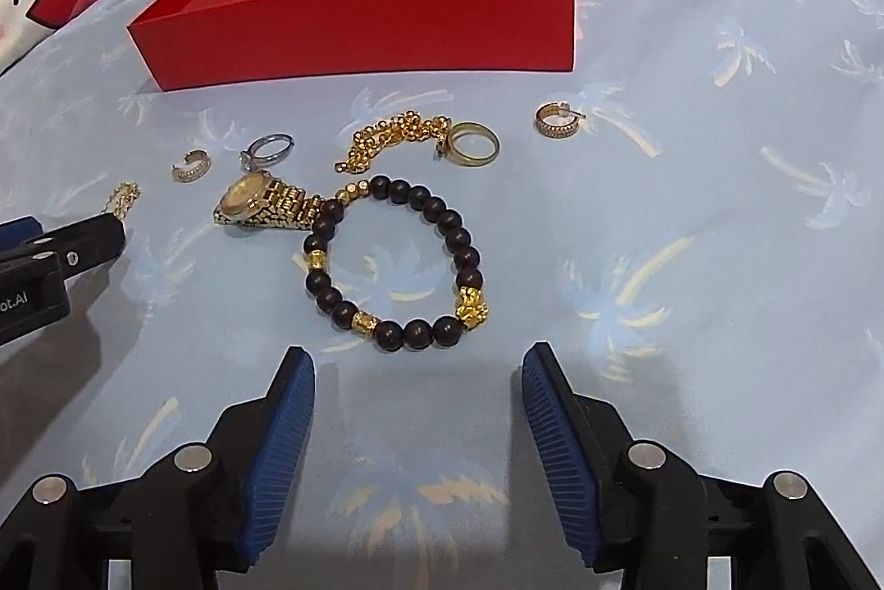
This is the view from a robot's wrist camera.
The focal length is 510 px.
[request] Which direction on screen, down or up, brings the gold watch to the red box at pixel x=439, y=6? Format: JSON
[reply] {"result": "up"}
[request] If the robot picked up the gold watch, which horizontal direction would it need to carry it to reach the red box at pixel x=439, y=6? Format: JSON
[reply] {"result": "right"}
[request] Would you say the gold watch is narrower than 8 mm? Format: JSON
[reply] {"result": false}
